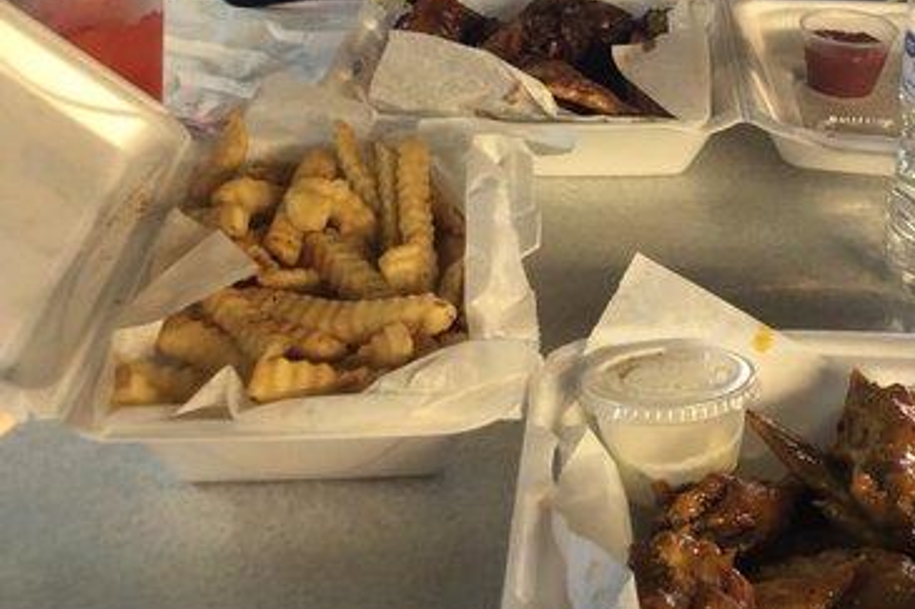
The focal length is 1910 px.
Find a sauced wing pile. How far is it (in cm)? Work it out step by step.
Position in the image: (550, 41)
Edges: (412, 3), (663, 111)
Span in the image = √((663 - 412)² + (111 - 3)²) = 273 px
Real span ≈ 13.4 cm
Depth = focal length × real span / span in the image = 1910 × 13.4 / 273 = 93.8 cm
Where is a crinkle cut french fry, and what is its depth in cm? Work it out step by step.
Position in the image: (357, 314)
Edges: (241, 294), (454, 319)
Span in the image = √((454 - 241)² + (319 - 294)²) = 214 px
Real span ≈ 7.6 cm
Depth = focal length × real span / span in the image = 1910 × 7.6 / 214 = 67.8 cm
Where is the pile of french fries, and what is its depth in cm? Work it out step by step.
Position in the image: (314, 274)
Edges: (114, 399), (442, 194)
Span in the image = √((442 - 114)² + (399 - 194)²) = 387 px
Real span ≈ 14.5 cm
Depth = focal length × real span / span in the image = 1910 × 14.5 / 387 = 71.6 cm
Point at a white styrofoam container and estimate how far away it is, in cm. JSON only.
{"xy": [843, 352], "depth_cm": 69.8}
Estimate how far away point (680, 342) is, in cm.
68.6
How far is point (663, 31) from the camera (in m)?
0.953
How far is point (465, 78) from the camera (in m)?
0.874
